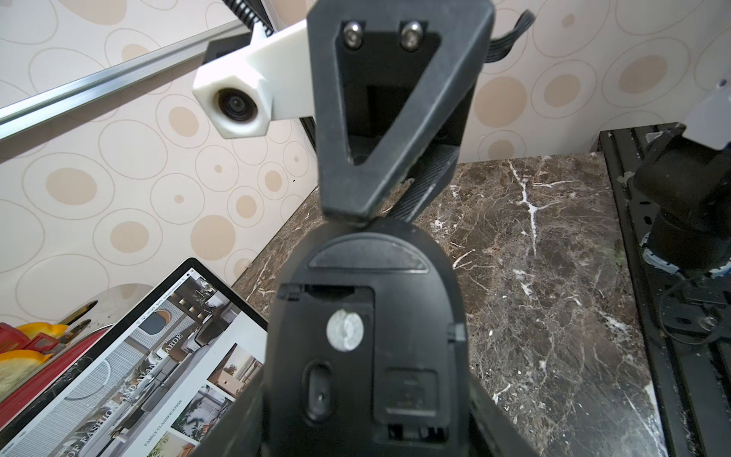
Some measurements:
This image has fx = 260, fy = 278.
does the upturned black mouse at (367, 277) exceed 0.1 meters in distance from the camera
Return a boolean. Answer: false
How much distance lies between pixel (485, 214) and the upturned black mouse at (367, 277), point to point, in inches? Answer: 18.6 inches
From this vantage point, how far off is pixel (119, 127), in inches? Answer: 18.8 inches
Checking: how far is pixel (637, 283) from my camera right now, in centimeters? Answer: 30.8 centimeters
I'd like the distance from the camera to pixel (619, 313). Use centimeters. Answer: 29.5 centimeters
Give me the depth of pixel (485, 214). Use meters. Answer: 0.479 meters
